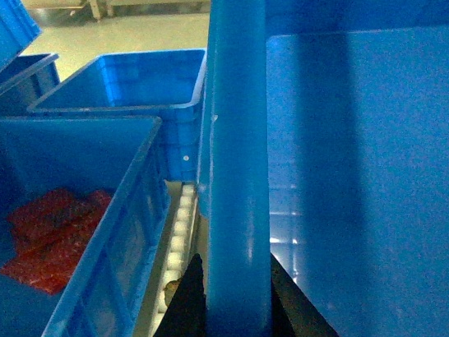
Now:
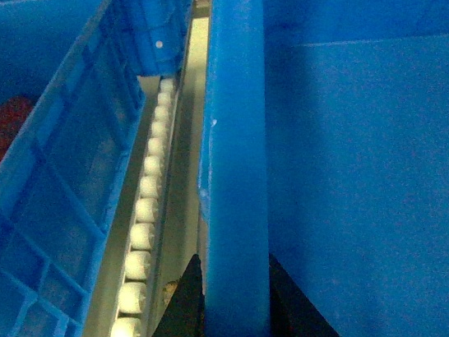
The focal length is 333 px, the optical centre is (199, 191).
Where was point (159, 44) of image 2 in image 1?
[186, 158]
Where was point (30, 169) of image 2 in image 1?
[97, 264]
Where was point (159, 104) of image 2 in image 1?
[181, 206]
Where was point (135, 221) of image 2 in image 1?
[157, 311]
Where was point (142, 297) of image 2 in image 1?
out of view
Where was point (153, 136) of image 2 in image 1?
[175, 234]
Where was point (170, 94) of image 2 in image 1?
[191, 198]
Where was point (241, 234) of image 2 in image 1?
moved
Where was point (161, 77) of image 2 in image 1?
[183, 183]
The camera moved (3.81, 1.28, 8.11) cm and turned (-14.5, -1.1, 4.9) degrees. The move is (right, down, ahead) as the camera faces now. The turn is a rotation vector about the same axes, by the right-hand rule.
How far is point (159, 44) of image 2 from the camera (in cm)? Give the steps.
Same point in image 1: (186, 158)
Lens distortion: small
Corrected for the turn = (186, 158) rotated by (14.5, 1.1, -4.9) degrees = (185, 70)
Disparity in x = 185 - 159 = 26 px
Pixels from centre = 185 - 199 = -14 px
Depth = (focal length × move right - pixels from centre × move ahead) / disparity = (333 × 3.81 - (-14) × 8.11) / 26 = (1268.73 - (-113.54)) / 26 = 1382.27 / 26 = 53.2 cm
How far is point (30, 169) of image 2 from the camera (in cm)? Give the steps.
Same point in image 1: (97, 264)
Lens distortion: small
Corrected for the turn = (97, 264) rotated by (14.5, 1.1, -4.9) degrees = (109, 186)
Disparity in x = 109 - 30 = 79 px
Pixels from centre = 109 - 199 = -90 px
Depth = (focal length × move right - pixels from centre × move ahead) / disparity = (333 × 3.81 - (-90) × 8.11) / 79 = (1268.73 - (-729.9)) / 79 = 1998.63 / 79 = 25.3 cm
